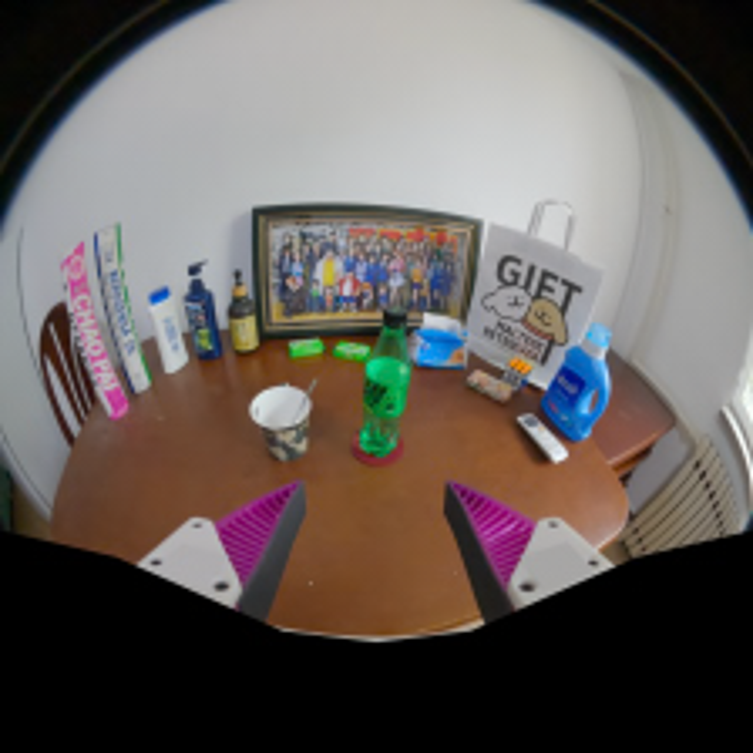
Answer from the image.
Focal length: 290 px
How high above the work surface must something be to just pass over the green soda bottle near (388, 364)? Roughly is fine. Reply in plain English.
It reaches 248 millimetres.
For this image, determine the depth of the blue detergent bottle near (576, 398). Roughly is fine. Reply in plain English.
Approximately 511 millimetres.
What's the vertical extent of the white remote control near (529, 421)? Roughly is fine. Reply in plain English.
Its top is 23 millimetres up.
